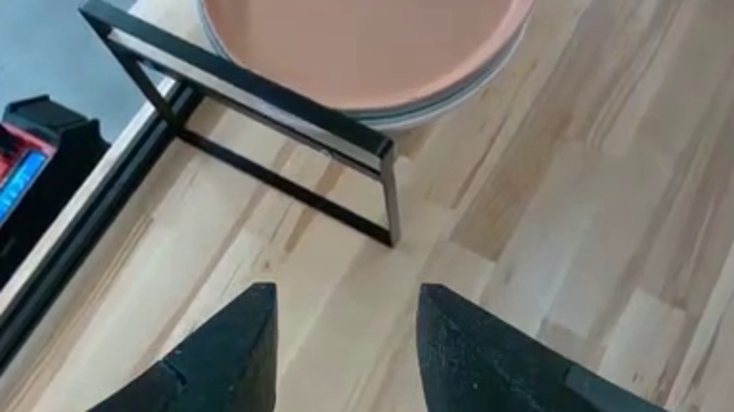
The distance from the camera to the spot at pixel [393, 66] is 33.9 centimetres.
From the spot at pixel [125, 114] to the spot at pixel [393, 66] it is 131.7 centimetres.
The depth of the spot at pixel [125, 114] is 149.3 centimetres.
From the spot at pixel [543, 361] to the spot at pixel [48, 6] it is 190.6 centimetres.
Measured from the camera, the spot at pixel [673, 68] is 52.0 centimetres away.
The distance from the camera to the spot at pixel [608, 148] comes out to 49.4 centimetres.
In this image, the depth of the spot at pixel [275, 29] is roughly 34.9 centimetres.
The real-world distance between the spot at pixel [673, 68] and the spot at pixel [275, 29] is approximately 34.1 centimetres.
